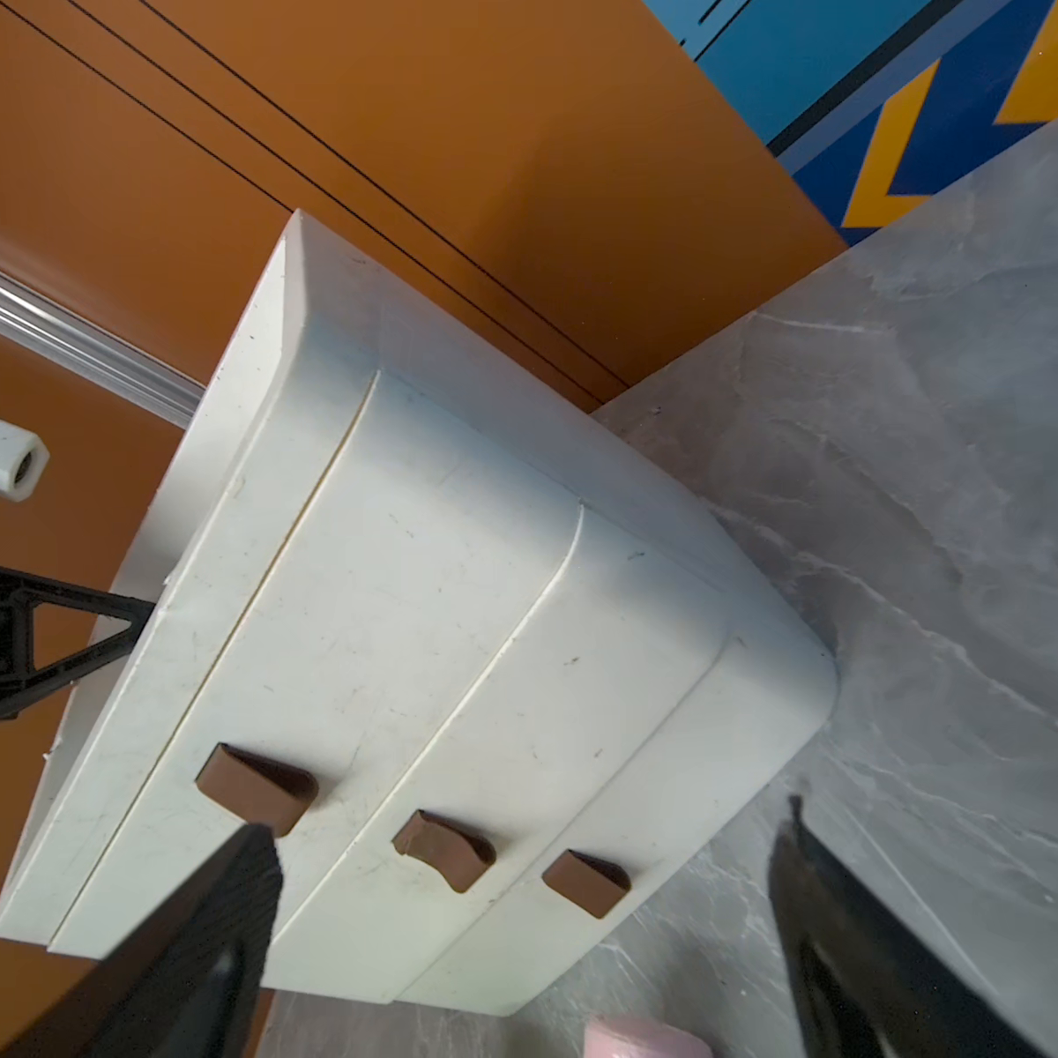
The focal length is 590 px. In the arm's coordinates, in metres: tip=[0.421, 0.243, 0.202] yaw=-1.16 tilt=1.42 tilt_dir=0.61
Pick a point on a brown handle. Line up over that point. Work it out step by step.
Brown handle: at (432, 839)
Going straight down, the gripper lands at: (1047, 1035)
Offset right in the image ≈ -0.129 m
Offset up in the image ≈ 0.059 m
Image right, in the arm's axes = (cos(yaw), sin(yaw)) = (cos(-1.16), sin(-1.16)) = (0.399, -0.917)
Image up, in the arm's axes = (-sin(yaw), cos(yaw)) = (0.917, 0.399)
Move = offset right × image right + offset up × image up = -0.129 × (0.399, -0.917) + 0.059 × (0.917, 0.399) = (0.003, 0.142) m
Target = tip + move = (0.421, 0.243) + (0.003, 0.142) = (0.424, 0.385) m
Length of the move = √(0.003² + 0.142²) = 0.142 m
Lined up before the move (within 0.02 m)? 0.142 ≥ 0.02, so no
